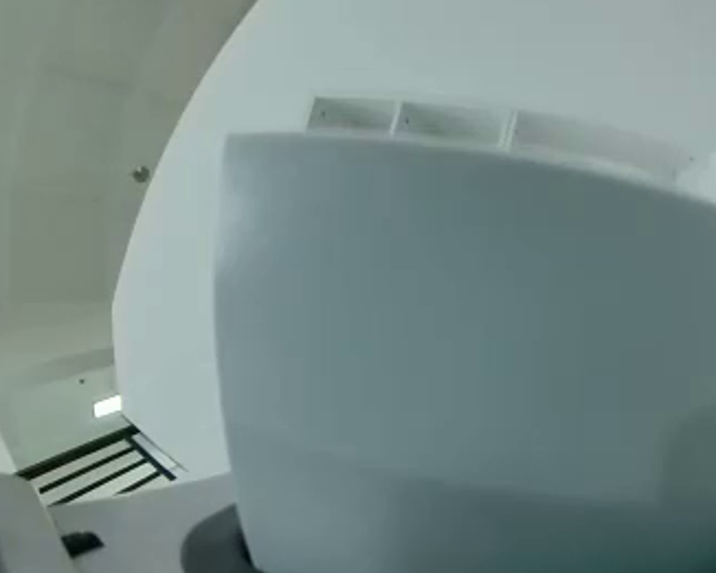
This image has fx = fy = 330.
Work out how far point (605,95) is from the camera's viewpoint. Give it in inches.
The camera is 21.8 inches from point (605,95).
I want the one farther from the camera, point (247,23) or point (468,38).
Looks like point (247,23).
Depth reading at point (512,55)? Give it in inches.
Around 27.3 inches.
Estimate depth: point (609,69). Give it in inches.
That's 21.2 inches.
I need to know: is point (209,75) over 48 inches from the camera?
yes
